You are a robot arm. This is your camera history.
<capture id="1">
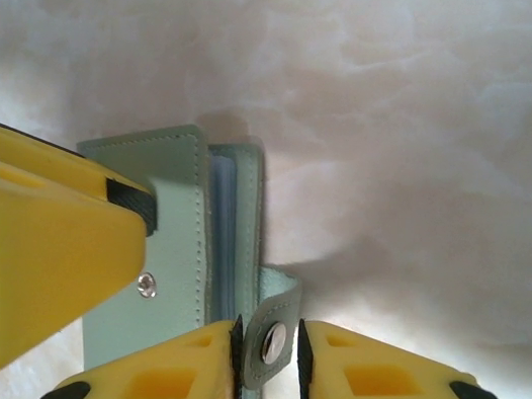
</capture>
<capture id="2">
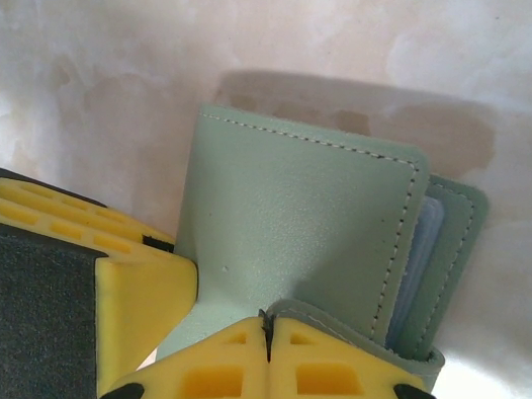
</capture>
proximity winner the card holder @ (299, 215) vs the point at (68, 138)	The card holder @ (299, 215).
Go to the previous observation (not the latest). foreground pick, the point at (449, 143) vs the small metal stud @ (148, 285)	The point at (449, 143).
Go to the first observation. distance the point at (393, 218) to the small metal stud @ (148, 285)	8.3 cm.
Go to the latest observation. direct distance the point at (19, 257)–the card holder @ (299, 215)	6.2 cm.
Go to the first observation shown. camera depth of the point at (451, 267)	10.6 cm.
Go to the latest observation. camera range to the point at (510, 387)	9.7 cm.
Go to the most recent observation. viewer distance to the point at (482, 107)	9.2 cm.
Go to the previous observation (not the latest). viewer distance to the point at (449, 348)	10.8 cm.
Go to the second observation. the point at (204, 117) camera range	11.5 cm.
